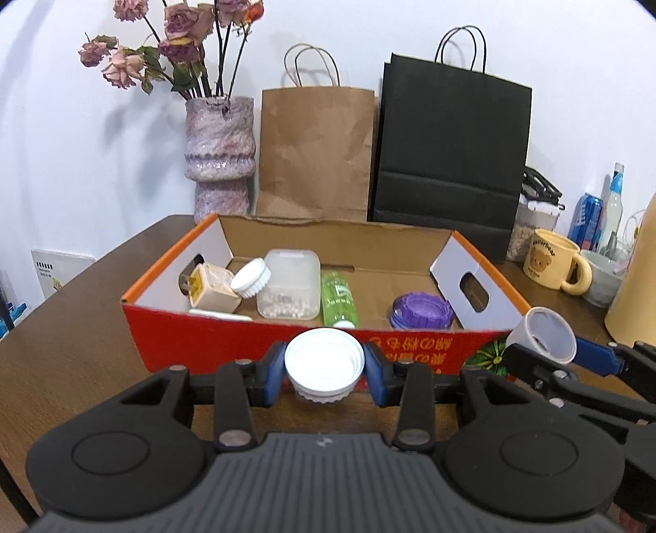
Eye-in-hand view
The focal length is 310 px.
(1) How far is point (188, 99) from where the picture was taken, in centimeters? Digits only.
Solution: 43.2
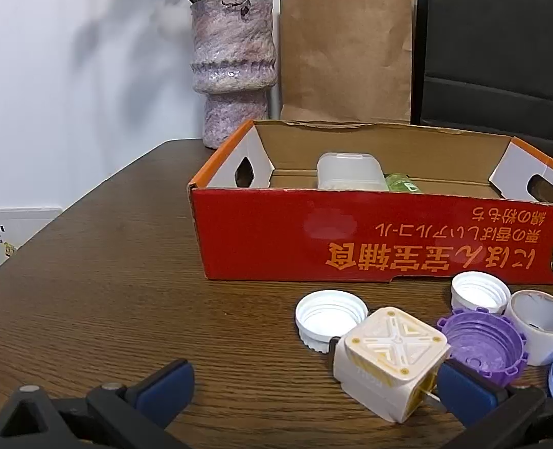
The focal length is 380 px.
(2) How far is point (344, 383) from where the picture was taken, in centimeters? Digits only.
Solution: 17.3
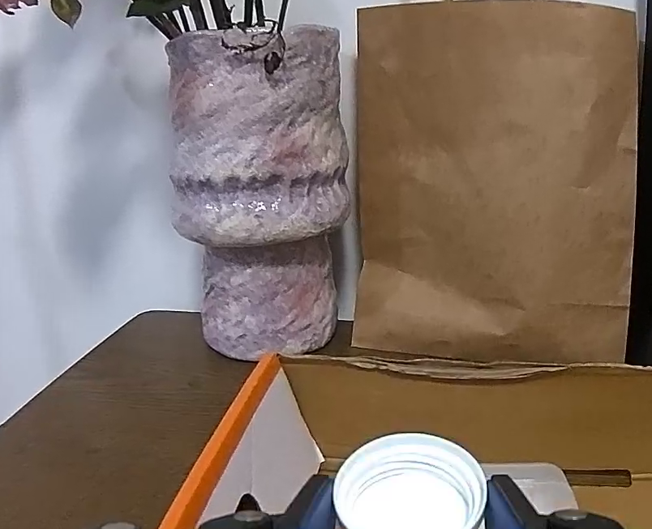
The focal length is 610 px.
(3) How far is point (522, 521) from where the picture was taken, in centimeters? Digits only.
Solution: 10.7
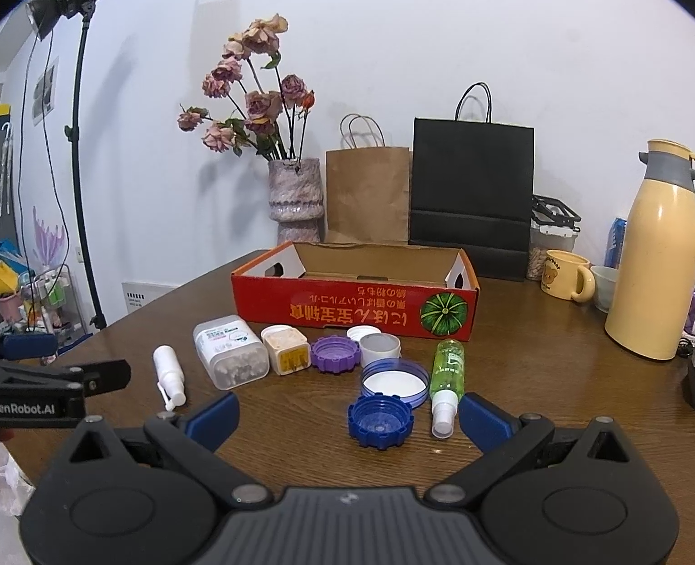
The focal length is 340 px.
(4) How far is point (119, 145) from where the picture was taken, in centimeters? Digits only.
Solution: 103.7
